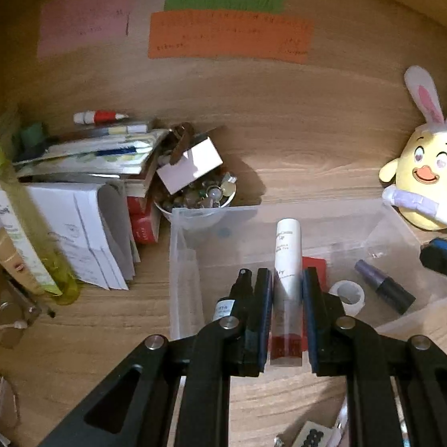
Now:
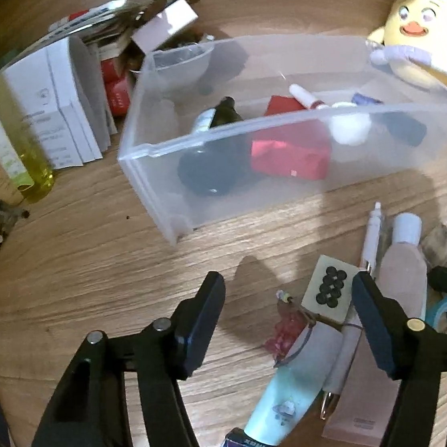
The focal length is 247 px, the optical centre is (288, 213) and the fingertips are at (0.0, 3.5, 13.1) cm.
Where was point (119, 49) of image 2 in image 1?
[144, 189]
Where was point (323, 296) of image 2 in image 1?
[305, 446]
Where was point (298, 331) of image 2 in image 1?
out of view
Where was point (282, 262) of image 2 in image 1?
[280, 418]
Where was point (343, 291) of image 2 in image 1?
[320, 444]
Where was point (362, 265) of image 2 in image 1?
[335, 425]
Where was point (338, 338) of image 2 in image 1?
out of view
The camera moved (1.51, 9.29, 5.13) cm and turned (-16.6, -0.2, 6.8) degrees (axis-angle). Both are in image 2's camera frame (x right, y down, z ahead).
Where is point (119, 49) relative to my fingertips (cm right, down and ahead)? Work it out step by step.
Same point in image 1: (144, 189)
Lens distortion: too large to triangulate
Depth ≈ 16.0 cm
Right of the camera ≈ -17.0 cm
Down from the camera ≈ -16.4 cm
From the fingertips = (right, down, depth) − fingertips = (-17.0, -16.4, 16.0) − (0.0, 3.5, 13.1) = (-17.0, -19.9, 2.9) cm
Between the fingers? no
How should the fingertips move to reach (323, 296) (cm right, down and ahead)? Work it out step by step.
Same point in image 1: (305, 446)
Lens distortion: too large to triangulate
Depth ≈ 12.2 cm
Right of the camera ≈ 1.8 cm
Down from the camera ≈ 4.3 cm
From the fingertips = (right, down, depth) − fingertips = (1.8, 4.3, 12.2) − (0.0, 3.5, 13.1) = (1.8, 0.8, -0.9) cm
Between the fingers? yes
